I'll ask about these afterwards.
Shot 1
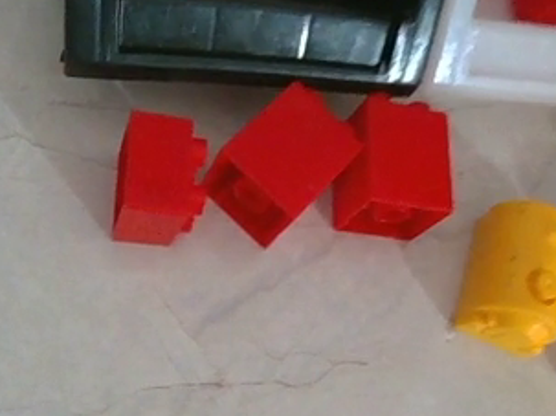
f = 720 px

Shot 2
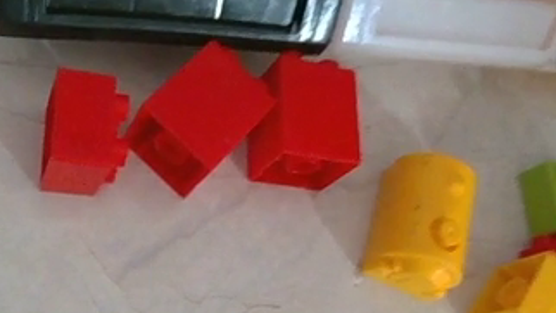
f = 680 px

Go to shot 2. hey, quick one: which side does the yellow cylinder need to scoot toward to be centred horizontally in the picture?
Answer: left
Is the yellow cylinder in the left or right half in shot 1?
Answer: right
